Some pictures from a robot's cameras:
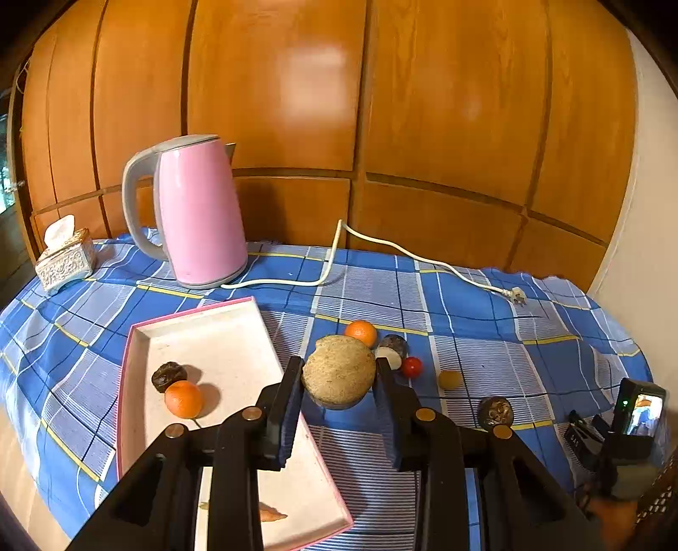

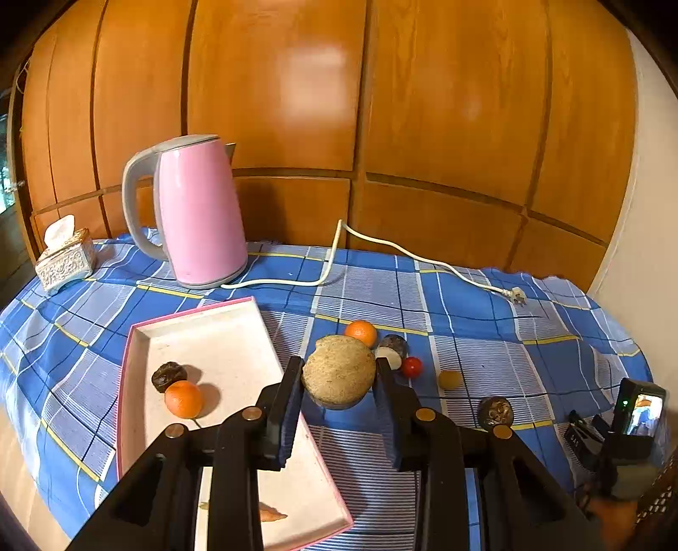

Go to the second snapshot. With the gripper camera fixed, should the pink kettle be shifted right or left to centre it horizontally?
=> Right
